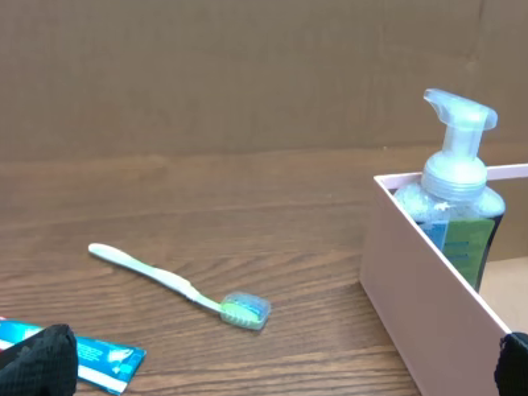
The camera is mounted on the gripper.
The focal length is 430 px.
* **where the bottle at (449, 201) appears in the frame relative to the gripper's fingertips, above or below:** above
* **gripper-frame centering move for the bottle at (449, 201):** 11.0 centimetres to the right / 6.1 centimetres down
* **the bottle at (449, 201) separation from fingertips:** 23.0 centimetres
